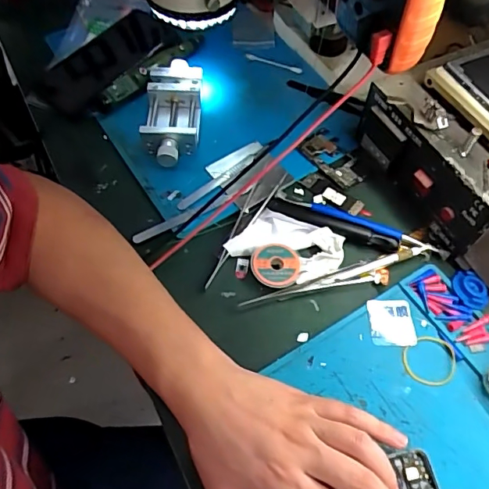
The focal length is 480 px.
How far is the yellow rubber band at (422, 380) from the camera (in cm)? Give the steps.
Edges: (401, 361), (456, 361)
Real size: about 4.5 cm
Size in the image = 456 - 401 = 55 px
Distance from the camera = focal length * real size / size in the image = 480 * 4.5 / 55 = 39.3 cm
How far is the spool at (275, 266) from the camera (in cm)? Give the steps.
Edges: (250, 266), (300, 266)
Real size: about 4.5 cm
Size in the image = 300 - 250 = 50 px
Distance from the camera = focal length * real size / size in the image = 480 * 4.5 / 50 = 43.2 cm
